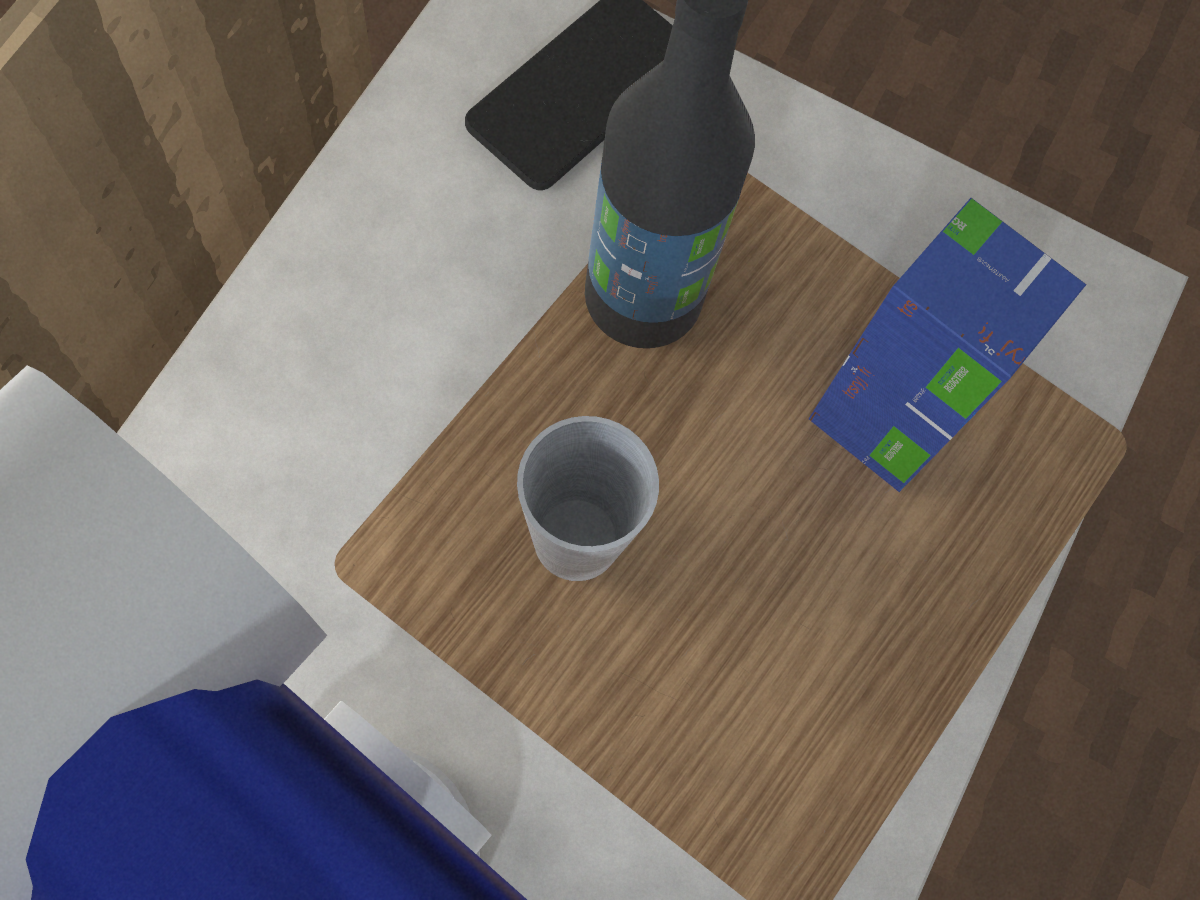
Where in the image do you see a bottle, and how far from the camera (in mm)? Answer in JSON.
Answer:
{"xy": [670, 182], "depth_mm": 653}

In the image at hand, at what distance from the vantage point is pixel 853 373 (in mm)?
743

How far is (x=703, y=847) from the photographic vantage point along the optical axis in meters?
0.743

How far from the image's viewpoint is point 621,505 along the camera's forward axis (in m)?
0.765

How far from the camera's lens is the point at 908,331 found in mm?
670

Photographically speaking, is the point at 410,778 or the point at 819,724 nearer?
the point at 410,778

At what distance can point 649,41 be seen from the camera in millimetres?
901

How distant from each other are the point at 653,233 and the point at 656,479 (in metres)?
0.129

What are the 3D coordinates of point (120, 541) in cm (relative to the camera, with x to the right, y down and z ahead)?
(-9.6, 1.8, 26.6)

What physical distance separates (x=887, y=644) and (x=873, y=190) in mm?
304

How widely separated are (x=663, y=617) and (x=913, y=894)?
207 millimetres

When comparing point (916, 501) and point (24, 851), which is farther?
point (916, 501)

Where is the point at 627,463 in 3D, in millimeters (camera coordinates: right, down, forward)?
(15, 7, 723)

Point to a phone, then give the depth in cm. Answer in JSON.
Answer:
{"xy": [569, 91], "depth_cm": 88.4}

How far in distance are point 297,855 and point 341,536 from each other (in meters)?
0.527

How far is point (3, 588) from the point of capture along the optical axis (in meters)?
0.260

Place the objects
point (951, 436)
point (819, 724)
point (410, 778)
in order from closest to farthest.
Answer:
point (410, 778) < point (951, 436) < point (819, 724)

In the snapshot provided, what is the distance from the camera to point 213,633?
0.909 feet

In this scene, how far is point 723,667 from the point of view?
77.6 centimetres
